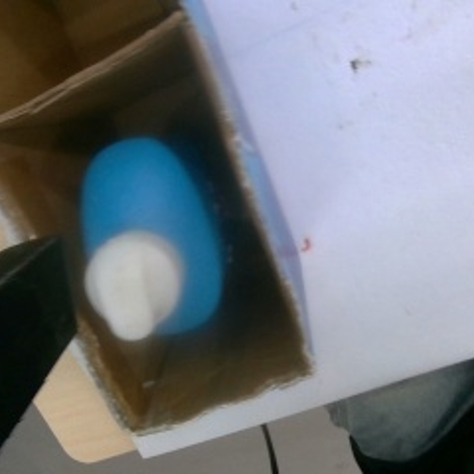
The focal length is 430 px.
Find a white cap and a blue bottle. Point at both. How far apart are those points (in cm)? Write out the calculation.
White cap: at (137, 269), depth ≈ 13.8 cm
Blue bottle: at (151, 232), depth ≈ 15.9 cm
Gap across the image ≈ 1.2 cm
Depth gap = 15.9 − 13.8 = 2.1 cm
Total distance = √(gap across the image² + depth gap²) = √(1.2² + 2.1²) = 2.4 cm
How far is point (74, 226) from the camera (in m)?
0.21
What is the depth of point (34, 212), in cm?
18.5
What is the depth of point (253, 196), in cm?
16.6
